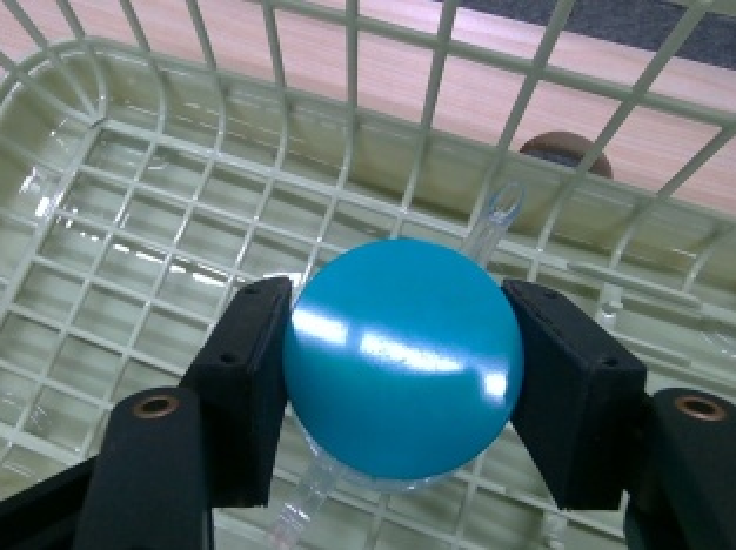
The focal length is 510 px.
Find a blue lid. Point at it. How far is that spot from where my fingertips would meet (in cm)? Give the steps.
Where the fingertips would meet: at (387, 311), depth ≈ 11.2 cm
Blue lid: at (400, 356), depth ≈ 7.6 cm
Ahead = object depth − fingertip depth = 7.6 − 11.2 = -3.6 cm
Right of the fingertips ≈ -0.1 cm
Down from the fingertips ≈ 0.4 cm
Straight-line distance = √(ahead² + right² + down²) = √((-3.6)² + (-0.1)² + 0.4²) = 3.6 cm
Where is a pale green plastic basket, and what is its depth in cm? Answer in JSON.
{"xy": [128, 177], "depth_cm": 23.5}
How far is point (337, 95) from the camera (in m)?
0.264
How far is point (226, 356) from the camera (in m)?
0.072
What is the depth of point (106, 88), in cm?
23.5
